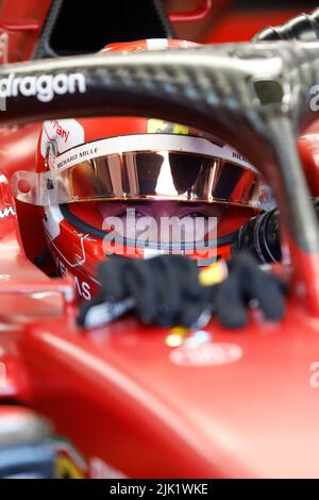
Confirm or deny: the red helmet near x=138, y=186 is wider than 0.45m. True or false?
False
